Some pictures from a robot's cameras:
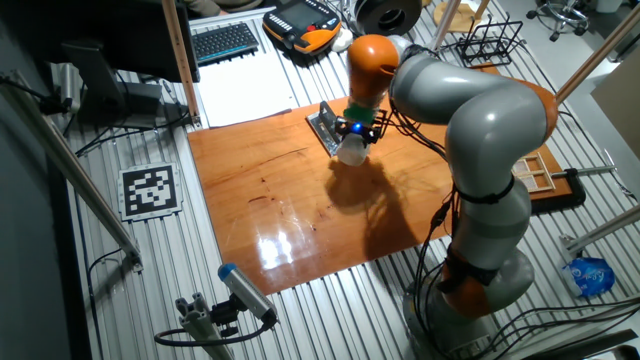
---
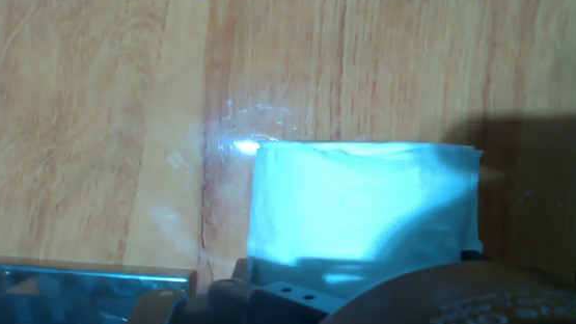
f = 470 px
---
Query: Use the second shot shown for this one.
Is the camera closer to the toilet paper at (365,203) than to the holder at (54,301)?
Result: yes
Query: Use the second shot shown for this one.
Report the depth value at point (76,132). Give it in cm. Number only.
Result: 27.8
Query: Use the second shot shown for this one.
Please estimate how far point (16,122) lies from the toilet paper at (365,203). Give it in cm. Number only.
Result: 22.1
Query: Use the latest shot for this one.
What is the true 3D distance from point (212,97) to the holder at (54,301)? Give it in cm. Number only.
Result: 15.2
